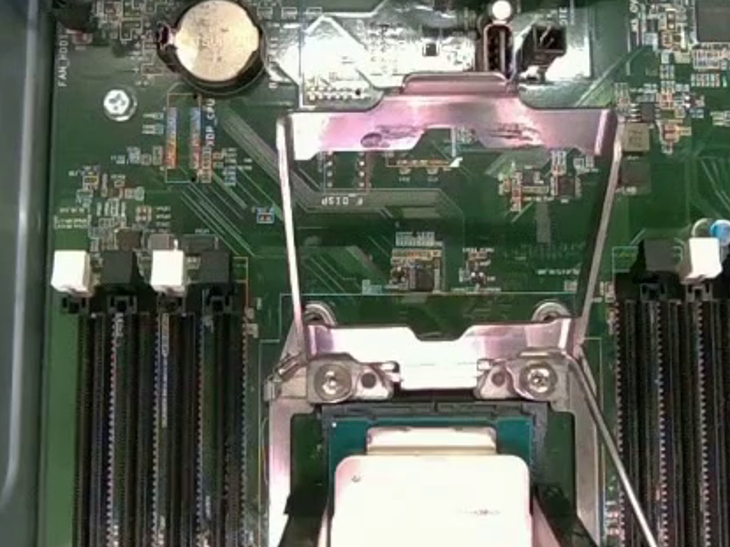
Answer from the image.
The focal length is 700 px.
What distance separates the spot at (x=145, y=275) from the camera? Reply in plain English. Somewhere near 160 millimetres.
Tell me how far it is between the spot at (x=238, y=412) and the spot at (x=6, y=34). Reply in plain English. It comes to 98 millimetres.
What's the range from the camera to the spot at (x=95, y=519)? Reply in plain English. About 162 millimetres from the camera.
